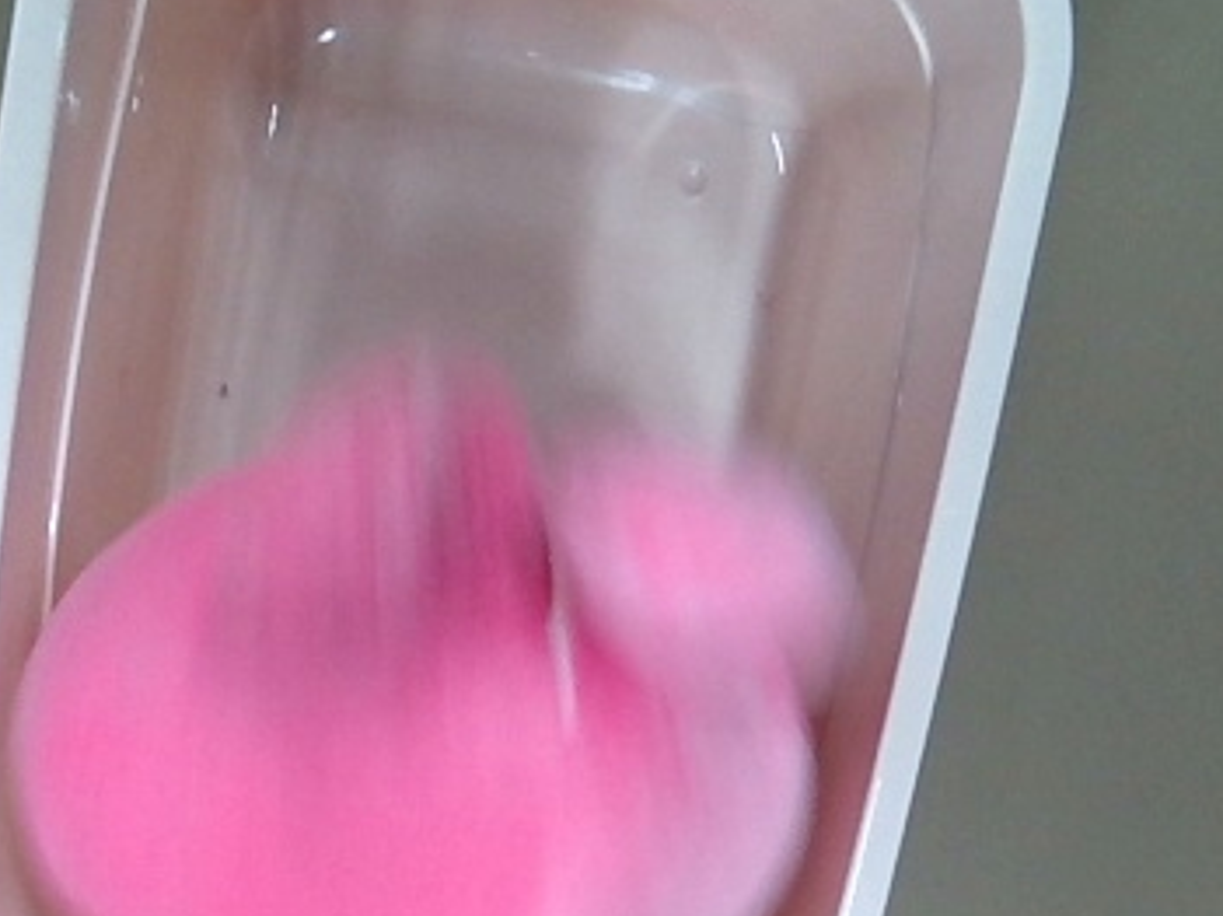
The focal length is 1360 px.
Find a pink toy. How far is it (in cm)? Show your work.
Position in the image: (414, 763)
Edge pixels: (68, 598), (790, 860)
Size in the image = √((790 - 68)² + (860 - 598)²) = 768 px
Physical size ≈ 16.1 cm
Distance from the camera = focal length · physical size / size in the image = 1360 · 16.1 / 768 = 28.5 cm
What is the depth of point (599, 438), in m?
0.446
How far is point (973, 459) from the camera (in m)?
0.320
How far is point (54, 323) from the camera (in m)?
0.312
